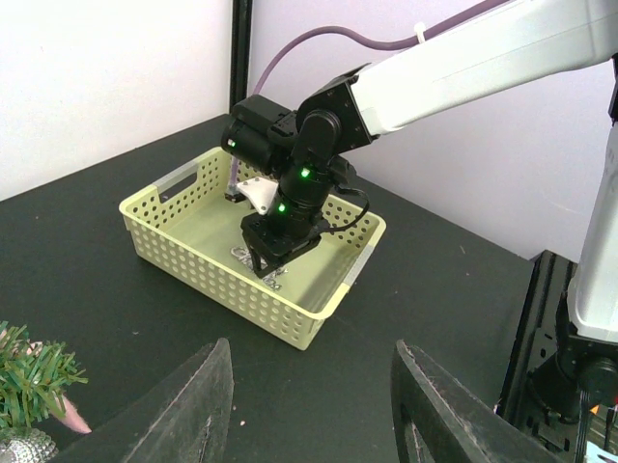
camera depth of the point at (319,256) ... 0.570 metres.
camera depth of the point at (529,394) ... 0.443 metres.
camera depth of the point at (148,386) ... 0.390 metres.
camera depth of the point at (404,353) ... 0.085 metres.
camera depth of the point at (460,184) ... 0.711 metres.
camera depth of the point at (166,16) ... 0.653 metres.
